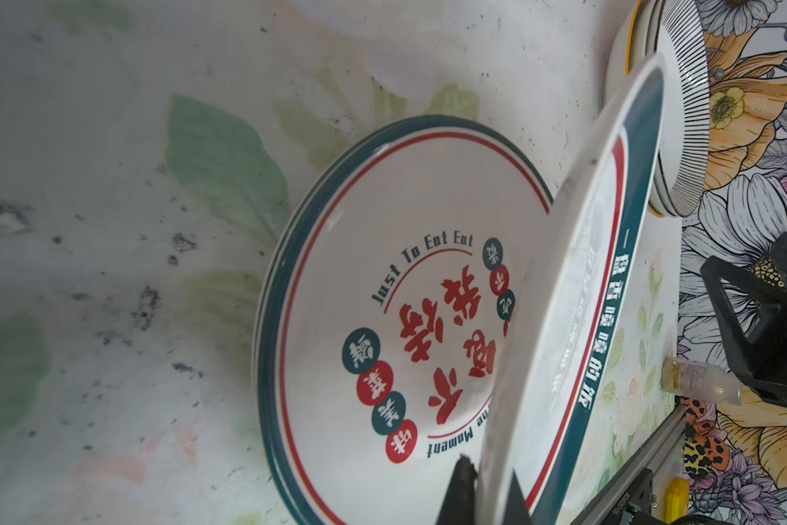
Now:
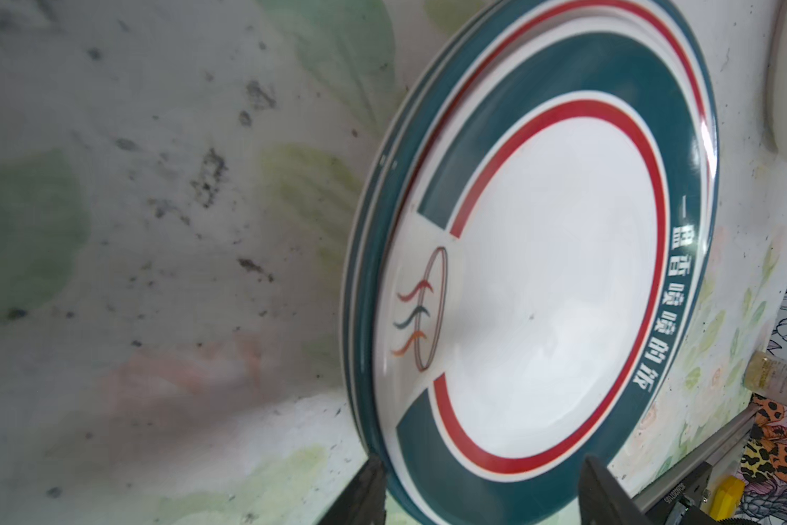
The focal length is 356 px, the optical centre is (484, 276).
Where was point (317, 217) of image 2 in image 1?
[237, 320]
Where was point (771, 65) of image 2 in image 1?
hidden
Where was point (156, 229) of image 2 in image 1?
[104, 354]
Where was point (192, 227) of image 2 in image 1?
[133, 347]
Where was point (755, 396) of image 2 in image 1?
[679, 398]
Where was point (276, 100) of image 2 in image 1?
[197, 243]
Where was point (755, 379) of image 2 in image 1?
[670, 382]
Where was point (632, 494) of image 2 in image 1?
[576, 511]
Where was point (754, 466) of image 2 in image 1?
[695, 463]
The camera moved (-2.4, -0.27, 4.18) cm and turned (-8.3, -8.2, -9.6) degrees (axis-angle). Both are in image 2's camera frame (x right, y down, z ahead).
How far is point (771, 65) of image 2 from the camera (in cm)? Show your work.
Same point in image 1: hidden, so can't triangulate
Estimated depth ≈ 26.1 cm
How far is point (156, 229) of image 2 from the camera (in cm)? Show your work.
Same point in image 1: (104, 354)
Lens distortion: small
Without the rotation = (104, 354) rotated by (8.3, 8.2, 9.6) degrees = (199, 243)
Shift in x = 199 - 156 = 43 px
Pixels from centre = 199 - 484 = -285 px
Depth = (focal length * move right - pixels from centre * move ahead) / shift = (356 * (-2.4) - (-285) * 4.18) / 43 = (-854.4 - (-1191.3)) / 43 = 336.9 / 43 = 7.8 cm
